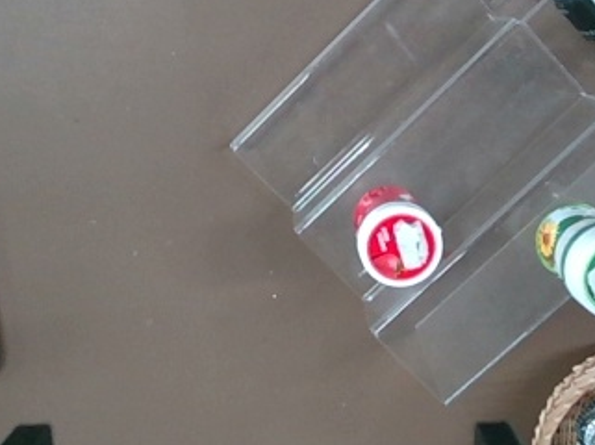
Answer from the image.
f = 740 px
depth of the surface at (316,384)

About 0.665 m.

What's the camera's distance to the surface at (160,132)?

Its depth is about 0.619 m.

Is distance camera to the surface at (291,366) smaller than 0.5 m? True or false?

false

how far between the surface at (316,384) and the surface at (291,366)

roughly 0.028 m

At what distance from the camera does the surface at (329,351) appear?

I'd say 0.657 m.

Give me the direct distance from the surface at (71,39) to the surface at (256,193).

About 0.199 m.

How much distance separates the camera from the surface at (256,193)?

0.629 m or so.

